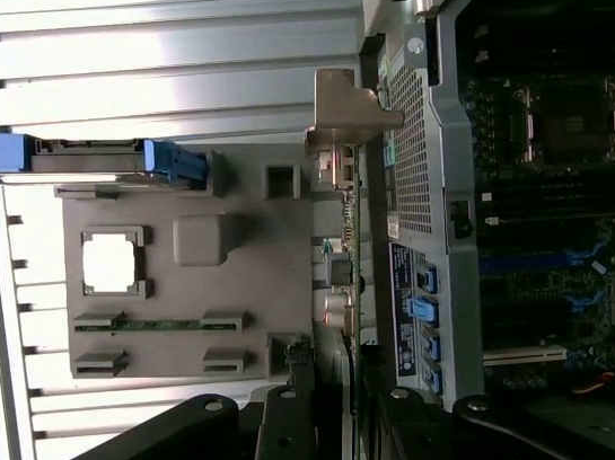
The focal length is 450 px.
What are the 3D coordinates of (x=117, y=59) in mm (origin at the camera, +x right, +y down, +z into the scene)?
(-167, -151, 392)

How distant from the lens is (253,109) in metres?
0.395

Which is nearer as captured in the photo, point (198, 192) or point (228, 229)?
point (228, 229)

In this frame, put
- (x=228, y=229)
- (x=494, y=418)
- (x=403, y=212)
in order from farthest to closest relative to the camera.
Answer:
(x=403, y=212) → (x=228, y=229) → (x=494, y=418)

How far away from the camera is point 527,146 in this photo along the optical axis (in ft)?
1.234

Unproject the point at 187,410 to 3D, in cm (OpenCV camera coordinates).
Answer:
(-2.6, 4.0, 9.8)

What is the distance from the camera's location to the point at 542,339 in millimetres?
382

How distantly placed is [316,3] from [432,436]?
1.264 feet

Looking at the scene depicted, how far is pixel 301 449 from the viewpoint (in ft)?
0.276

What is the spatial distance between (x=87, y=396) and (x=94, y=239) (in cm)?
15.2

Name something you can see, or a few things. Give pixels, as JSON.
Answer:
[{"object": "card", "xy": [349, 239]}]

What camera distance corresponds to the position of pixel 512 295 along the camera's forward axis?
38.7cm

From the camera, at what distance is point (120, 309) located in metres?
0.395

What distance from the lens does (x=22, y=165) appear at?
9.32 inches

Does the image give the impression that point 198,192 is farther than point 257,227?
No

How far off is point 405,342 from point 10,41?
43.9 centimetres

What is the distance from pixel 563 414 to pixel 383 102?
29.6 centimetres

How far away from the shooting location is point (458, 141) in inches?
9.03
